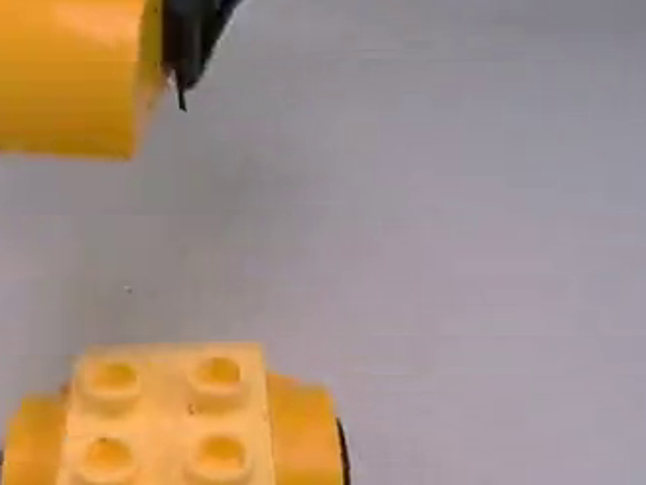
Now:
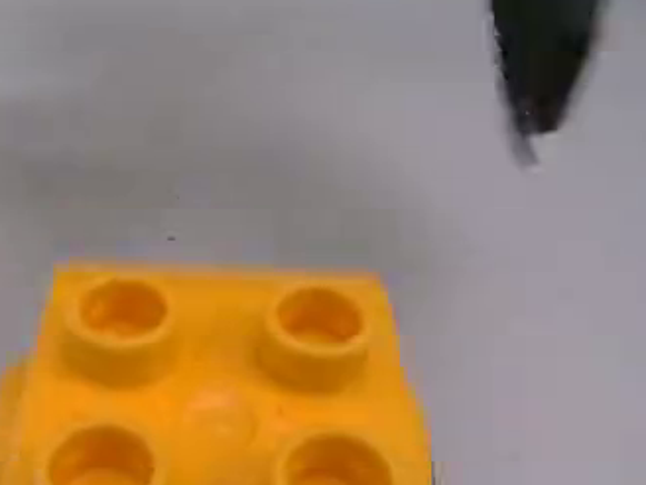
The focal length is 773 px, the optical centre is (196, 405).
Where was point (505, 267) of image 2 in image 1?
[430, 297]
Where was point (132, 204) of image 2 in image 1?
[109, 269]
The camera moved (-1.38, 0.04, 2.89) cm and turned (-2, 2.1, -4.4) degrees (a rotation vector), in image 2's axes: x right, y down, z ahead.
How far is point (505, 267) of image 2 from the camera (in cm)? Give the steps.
Match in image 1: (430, 297)
Lens distortion: small
Corrected for the turn = (430, 297) rotated by (2, -2.1, 4.4) degrees = (409, 288)
Disparity in x = 409 - 505 = -96 px
Pixels from centre = 409 - 196 = 213 px
Depth = (focal length * move right - pixels from centre * move ahead) / disparity = (773 * (-1.38) - 213 * 2.89) / (-96) = (-1066.74 - 615.57) / (-96) = -1682.31 / (-96) = 17.5 cm
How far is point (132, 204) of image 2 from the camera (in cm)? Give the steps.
Match in image 1: (109, 269)
Lens distortion: small
Corrected for the turn = (109, 269) rotated by (2, -2.1, 4.4) degrees = (91, 233)
Disparity in x = 91 - 132 = -41 px
Pixels from centre = 91 - 196 = -105 px
Depth = (focal length * move right - pixels from centre * move ahead) / disparity = (773 * (-1.38) - (-105) * 2.89) / (-41) = (-1066.74 - (-303.45)) / (-41) = -763.29 / (-41) = 18.6 cm
